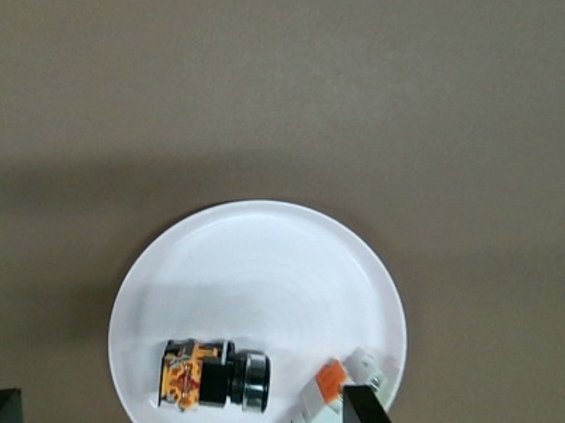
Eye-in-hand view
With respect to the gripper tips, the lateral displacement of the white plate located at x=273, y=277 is 5 cm to the right.
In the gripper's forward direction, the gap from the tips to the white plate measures 18 cm.
